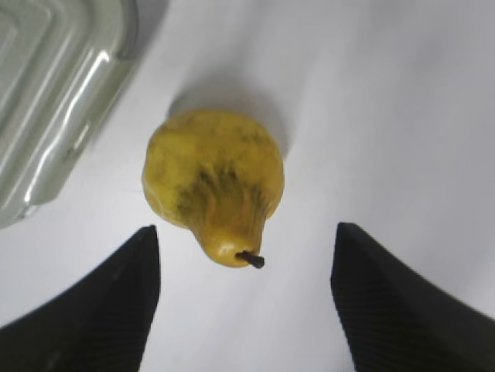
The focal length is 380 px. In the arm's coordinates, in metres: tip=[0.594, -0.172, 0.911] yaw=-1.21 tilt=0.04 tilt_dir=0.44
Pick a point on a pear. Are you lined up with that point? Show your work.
Pear: pixel (212, 181)
Going straight down, the gripper lands at: (243, 179)
Gap right in the picture: about -0.014 m
Gap up in the picture: about -0.001 m
Picture right, in the arm's axes = (cos(yaw), sin(yaw)) = (cos(-1.21), sin(-1.21)) = (0.353, -0.936)
Picture up, in the arm's axes = (-sin(yaw), cos(yaw)) = (0.936, 0.353)
Move = gap right * picture right + gap up * picture up = -0.014 * (0.353, -0.936) + (-0.001) * (0.936, 0.353) = (-0.006, 0.013) m
Target = tip + move = (0.594, -0.172) + (-0.006, 0.013) = (0.588, -0.159) m
Length of the move = sqrt((-0.006)^2 + 0.013^2) = 0.014 m
Lined up (within 0.02 m)? 0.014 < 0.02, so yes
